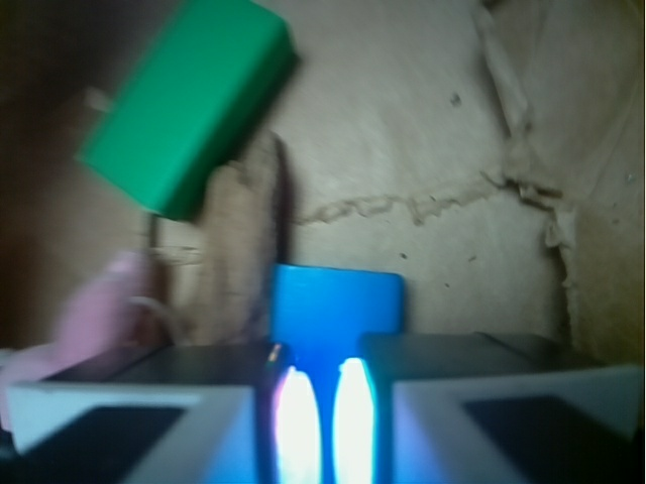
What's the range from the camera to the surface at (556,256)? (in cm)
7.5
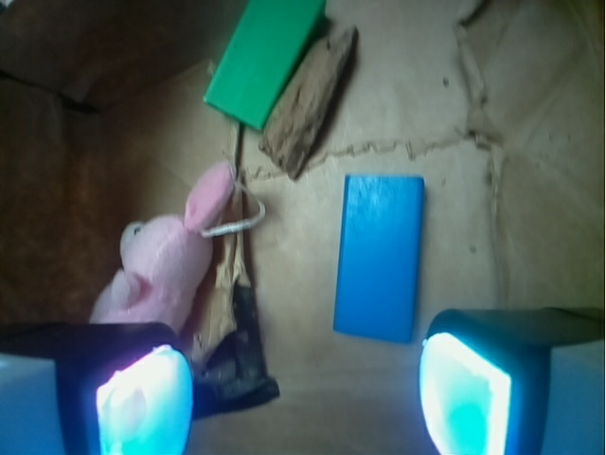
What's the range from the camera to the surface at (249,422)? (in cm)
14.4
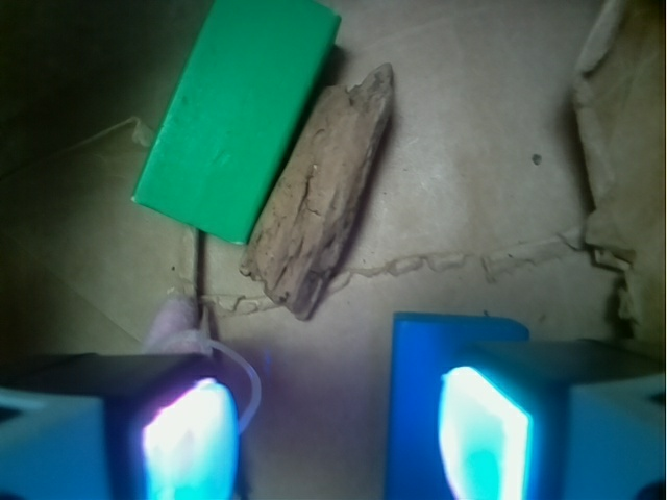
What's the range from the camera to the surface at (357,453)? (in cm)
8.9
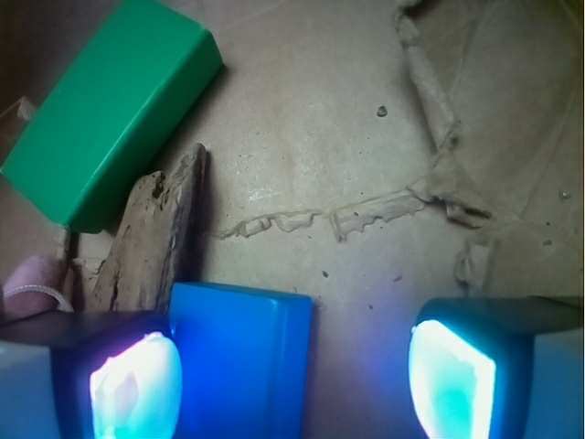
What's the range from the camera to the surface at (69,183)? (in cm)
7.2
